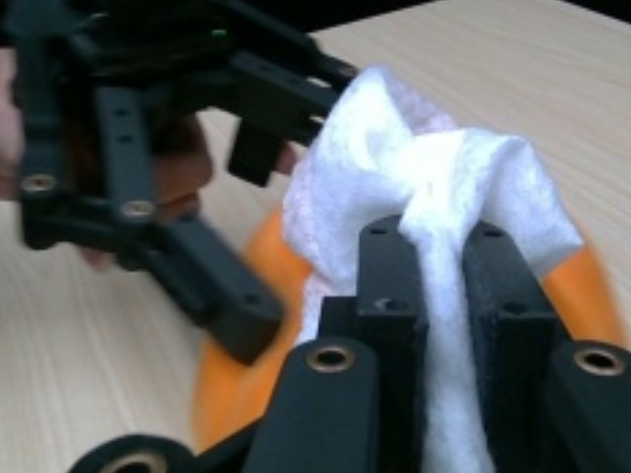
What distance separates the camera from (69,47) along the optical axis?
173 mm

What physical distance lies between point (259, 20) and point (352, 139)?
128 mm

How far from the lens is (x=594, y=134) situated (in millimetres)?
386

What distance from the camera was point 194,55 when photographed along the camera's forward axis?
0.187 m

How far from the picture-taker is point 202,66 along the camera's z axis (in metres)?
0.193

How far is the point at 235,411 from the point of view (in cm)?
12.2

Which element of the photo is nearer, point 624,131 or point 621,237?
point 621,237

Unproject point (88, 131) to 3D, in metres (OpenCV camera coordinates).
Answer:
(-0.067, -0.032, 0.183)

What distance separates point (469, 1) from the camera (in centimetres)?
60.8

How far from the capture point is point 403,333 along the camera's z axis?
0.238 feet

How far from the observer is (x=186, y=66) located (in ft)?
0.616

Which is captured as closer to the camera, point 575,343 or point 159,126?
point 575,343

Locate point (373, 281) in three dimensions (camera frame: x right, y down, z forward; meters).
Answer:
(0.008, 0.006, 0.081)

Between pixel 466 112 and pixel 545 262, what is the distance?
0.325 m

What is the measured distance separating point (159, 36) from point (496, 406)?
0.492ft

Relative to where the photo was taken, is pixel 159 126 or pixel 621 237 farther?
pixel 621 237

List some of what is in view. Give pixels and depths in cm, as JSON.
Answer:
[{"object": "crumpled white wipe", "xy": [420, 186], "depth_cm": 9.4}, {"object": "orange ball", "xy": [248, 376], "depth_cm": 13.1}]

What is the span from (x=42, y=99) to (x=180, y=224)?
49mm
